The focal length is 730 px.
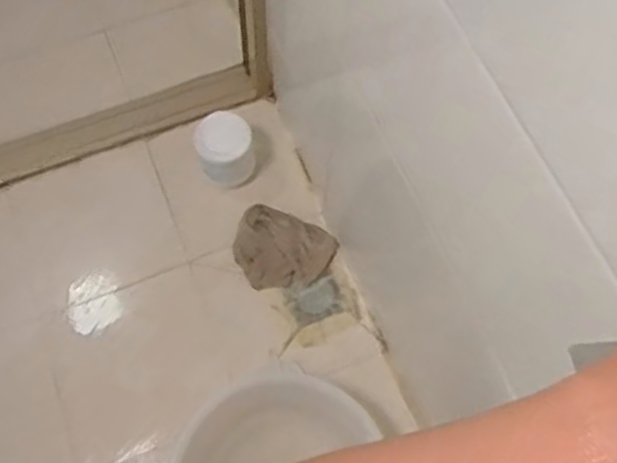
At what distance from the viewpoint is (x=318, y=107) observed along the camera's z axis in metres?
1.432

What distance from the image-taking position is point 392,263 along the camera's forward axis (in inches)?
53.39

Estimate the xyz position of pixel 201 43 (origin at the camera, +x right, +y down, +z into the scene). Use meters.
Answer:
(-0.254, -0.446, 1.699)

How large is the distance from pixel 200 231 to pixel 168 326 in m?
0.186

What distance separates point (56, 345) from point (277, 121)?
609 mm

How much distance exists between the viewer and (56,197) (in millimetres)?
1448

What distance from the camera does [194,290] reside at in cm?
139.9

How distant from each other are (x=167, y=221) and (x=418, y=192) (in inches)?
19.15

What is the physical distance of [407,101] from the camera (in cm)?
129.1

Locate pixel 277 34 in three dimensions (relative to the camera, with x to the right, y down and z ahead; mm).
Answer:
(-58, -366, 1333)

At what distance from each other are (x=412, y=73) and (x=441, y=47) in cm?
7.8

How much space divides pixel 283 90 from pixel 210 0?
0.364m

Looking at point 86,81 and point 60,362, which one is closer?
point 60,362

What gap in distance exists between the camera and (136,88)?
5.384 ft

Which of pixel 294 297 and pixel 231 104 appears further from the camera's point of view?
pixel 231 104

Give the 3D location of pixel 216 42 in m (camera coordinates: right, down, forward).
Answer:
(-0.222, -0.453, 1.719)

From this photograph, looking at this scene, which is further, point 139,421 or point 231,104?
point 231,104

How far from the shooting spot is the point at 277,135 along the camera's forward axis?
150.9 centimetres

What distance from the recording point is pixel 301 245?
138.9cm

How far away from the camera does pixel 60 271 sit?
1.425 metres

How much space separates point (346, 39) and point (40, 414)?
0.866 metres
